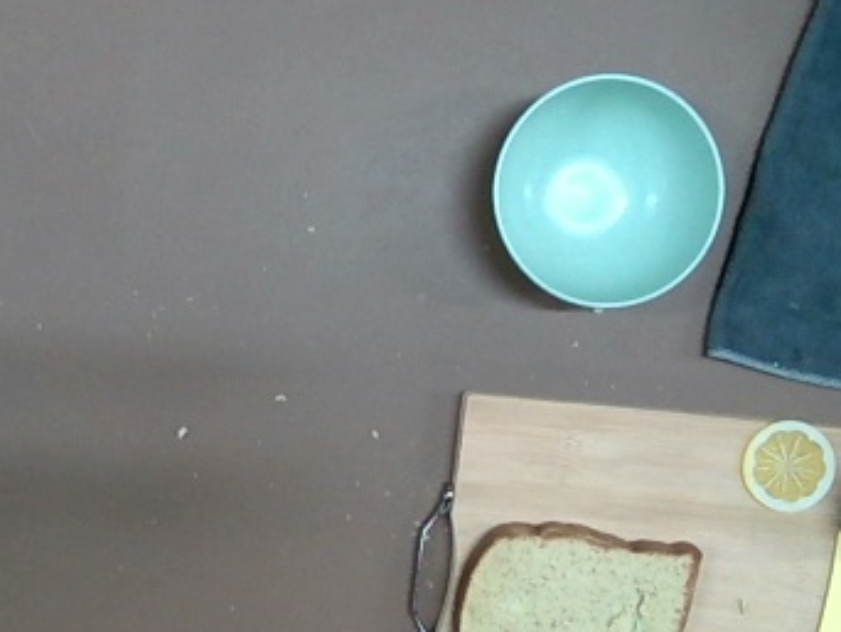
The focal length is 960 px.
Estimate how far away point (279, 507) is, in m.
0.609
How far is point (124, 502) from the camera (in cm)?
60.8
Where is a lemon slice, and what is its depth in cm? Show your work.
Location: (790, 466)
Endpoints: (743, 467), (834, 467)
Span in pixels = 834 - 743 = 91 px
True span ~ 5.8 cm
Distance from the camera = focal length * true span / span in pixels = 960 * 5.8 / 91 = 61.2 cm
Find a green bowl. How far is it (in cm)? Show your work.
Location: (611, 165)
Endpoints: (609, 75), (609, 306)
Span in pixels = 306 - 75 = 231 px
True span ~ 13.4 cm
Distance from the camera = focal length * true span / span in pixels = 960 * 13.4 / 231 = 55.7 cm
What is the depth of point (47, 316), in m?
0.599
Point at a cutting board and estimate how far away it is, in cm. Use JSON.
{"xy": [633, 473], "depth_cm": 59.9}
